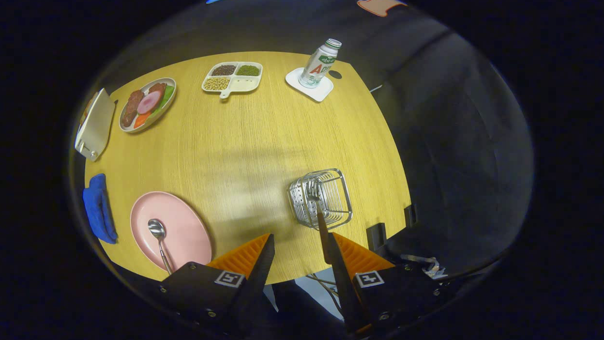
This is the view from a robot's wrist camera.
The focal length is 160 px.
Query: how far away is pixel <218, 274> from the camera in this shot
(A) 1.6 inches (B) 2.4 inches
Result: (B) 2.4 inches
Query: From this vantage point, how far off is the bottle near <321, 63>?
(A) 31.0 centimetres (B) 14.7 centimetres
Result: (A) 31.0 centimetres
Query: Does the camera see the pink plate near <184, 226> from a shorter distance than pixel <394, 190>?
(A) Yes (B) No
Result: (A) Yes
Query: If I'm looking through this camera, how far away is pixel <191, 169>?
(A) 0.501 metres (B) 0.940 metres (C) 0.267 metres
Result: (C) 0.267 metres
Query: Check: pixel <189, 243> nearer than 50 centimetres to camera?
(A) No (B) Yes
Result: (B) Yes
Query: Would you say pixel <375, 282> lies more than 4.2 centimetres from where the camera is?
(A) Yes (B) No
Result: (A) Yes
